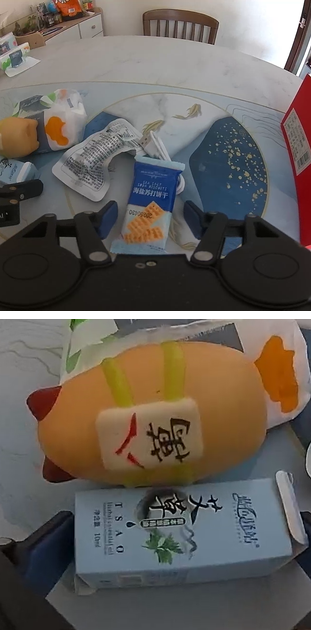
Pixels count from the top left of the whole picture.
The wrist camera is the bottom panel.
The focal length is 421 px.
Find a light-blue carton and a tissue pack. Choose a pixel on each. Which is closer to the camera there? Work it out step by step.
Light-blue carton: at (184, 538), depth ≈ 12.4 cm
Tissue pack: at (184, 326), depth ≈ 16.2 cm
Depths: 12.4 < 16.2
Closer: light-blue carton
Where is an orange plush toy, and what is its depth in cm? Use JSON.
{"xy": [156, 421], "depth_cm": 11.8}
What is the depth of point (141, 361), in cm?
12.8
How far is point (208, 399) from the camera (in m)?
0.123
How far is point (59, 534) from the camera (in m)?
0.120
